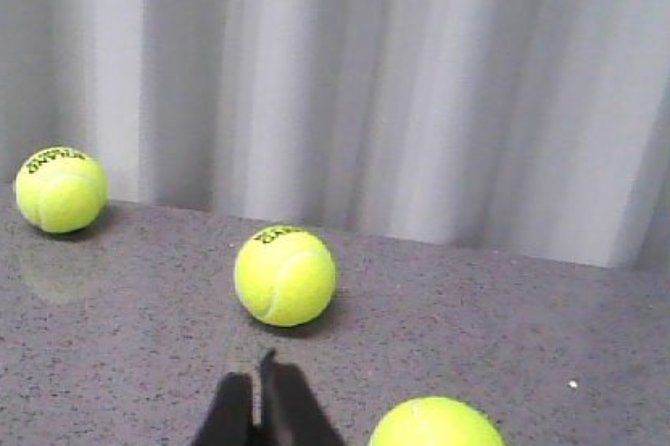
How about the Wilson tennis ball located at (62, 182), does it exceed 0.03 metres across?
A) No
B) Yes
B)
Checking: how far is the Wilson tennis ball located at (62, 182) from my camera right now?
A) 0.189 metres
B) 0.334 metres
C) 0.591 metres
C)
